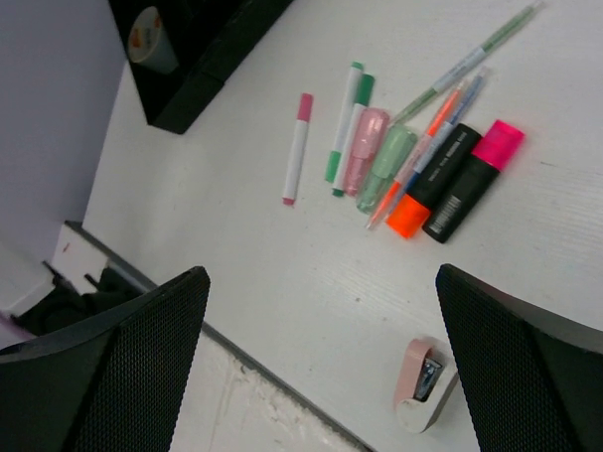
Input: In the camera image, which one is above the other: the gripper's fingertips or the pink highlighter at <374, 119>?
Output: the pink highlighter at <374, 119>
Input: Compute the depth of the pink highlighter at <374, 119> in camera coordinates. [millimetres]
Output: 374 millimetres
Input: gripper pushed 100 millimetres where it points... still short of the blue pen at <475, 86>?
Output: yes
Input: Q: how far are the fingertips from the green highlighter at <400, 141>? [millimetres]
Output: 232 millimetres
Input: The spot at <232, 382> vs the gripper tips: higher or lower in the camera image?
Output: lower
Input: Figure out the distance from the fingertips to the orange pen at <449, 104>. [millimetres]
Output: 248 millimetres
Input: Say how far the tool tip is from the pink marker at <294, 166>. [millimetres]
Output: 292 millimetres
